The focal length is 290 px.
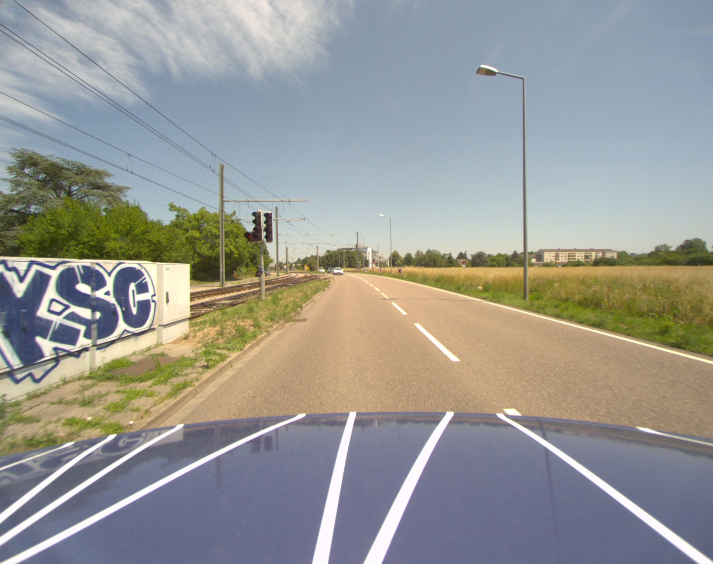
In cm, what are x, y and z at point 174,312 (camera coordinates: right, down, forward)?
(-337, 55, 532)

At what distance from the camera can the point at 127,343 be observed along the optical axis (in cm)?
425

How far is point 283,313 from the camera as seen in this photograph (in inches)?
356

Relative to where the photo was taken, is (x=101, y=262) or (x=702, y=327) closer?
(x=702, y=327)

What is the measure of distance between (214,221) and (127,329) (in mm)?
41049

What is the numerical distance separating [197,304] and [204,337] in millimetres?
8884

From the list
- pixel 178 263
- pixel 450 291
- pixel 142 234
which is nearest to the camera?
pixel 450 291

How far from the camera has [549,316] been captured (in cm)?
847

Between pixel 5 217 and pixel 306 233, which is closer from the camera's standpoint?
pixel 5 217

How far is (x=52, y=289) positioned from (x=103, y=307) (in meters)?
0.70

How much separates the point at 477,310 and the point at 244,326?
7599mm

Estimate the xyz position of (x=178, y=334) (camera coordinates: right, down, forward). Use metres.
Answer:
(-3.39, 1.00, 5.51)

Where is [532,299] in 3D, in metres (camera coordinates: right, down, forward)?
(6.48, 0.64, 10.68)

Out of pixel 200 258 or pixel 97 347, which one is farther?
pixel 200 258

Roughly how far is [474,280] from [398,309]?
880 centimetres

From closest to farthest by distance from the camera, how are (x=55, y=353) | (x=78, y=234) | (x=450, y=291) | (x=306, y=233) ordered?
(x=55, y=353) < (x=450, y=291) < (x=78, y=234) < (x=306, y=233)

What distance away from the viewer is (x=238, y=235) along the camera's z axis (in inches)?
1635

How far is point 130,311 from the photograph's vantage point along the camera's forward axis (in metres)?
4.29

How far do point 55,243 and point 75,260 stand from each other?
7.39 ft

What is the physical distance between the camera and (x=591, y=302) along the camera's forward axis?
8.82 m

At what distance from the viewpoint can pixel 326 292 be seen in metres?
18.5

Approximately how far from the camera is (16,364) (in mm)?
2851

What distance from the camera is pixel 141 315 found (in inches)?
177
